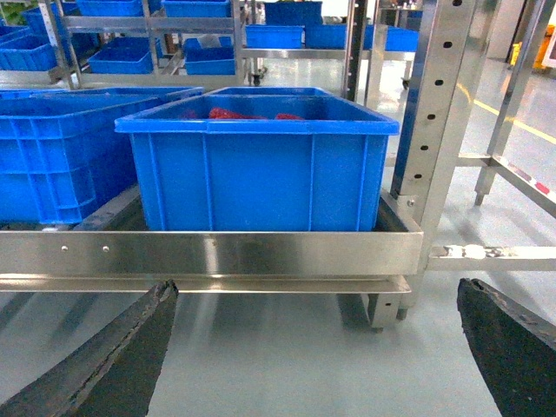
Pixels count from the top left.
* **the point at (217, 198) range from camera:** 19 inches
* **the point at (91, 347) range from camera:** 3 inches
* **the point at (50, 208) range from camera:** 21 inches
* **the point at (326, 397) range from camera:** 26 inches
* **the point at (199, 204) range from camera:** 19 inches
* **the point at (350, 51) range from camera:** 42 inches
